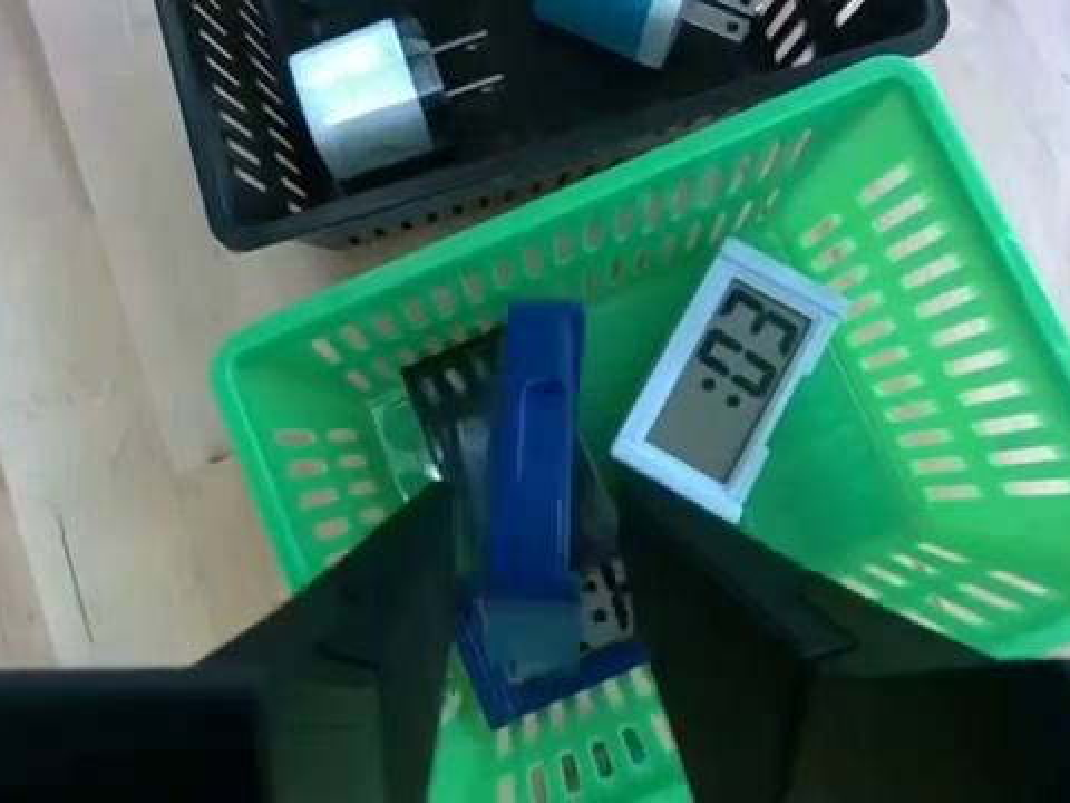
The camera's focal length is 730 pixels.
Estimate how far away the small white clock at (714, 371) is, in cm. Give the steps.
Physical size ≈ 3.1 cm
Edge pixels: (667, 346), (783, 407)
Apparent size = sqrt((783 - 667)^2 + (407 - 346)^2) = 131 px
Distance from the camera = focal length * physical size / apparent size = 730 * 3.1 / 131 = 17.3 cm
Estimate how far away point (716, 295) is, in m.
0.177
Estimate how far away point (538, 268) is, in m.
0.159
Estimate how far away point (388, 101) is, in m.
0.173
